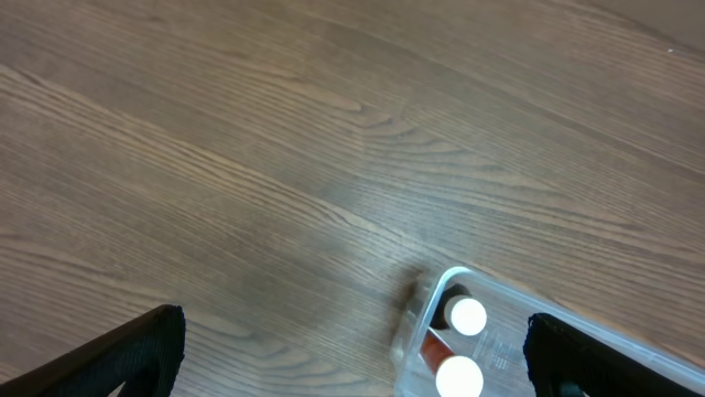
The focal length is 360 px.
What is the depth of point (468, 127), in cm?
43.0
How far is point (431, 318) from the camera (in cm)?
30.7
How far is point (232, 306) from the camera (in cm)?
38.4
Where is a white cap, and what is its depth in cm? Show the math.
Pixel: (458, 375)
Endpoints: (436, 376), (481, 376)
Size in pixels = 481 - 436 = 45 px
Real size: about 3.3 cm
Depth = focal length * real size / size in pixels = 360 * 3.3 / 45 = 26.4 cm
